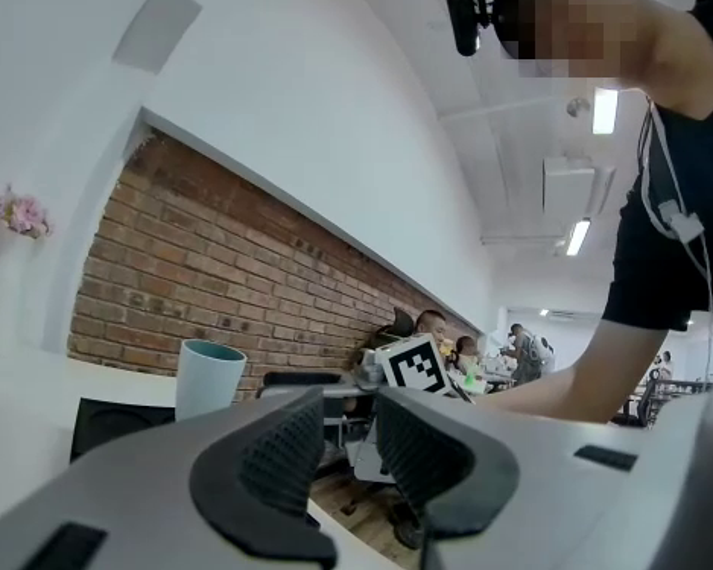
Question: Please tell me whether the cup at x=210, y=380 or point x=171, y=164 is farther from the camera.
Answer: point x=171, y=164

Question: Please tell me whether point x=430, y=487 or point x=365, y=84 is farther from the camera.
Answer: point x=365, y=84

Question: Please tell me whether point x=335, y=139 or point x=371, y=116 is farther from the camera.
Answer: point x=371, y=116

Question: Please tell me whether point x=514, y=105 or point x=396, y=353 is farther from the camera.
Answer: point x=514, y=105

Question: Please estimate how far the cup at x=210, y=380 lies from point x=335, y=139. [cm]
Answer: 98.3

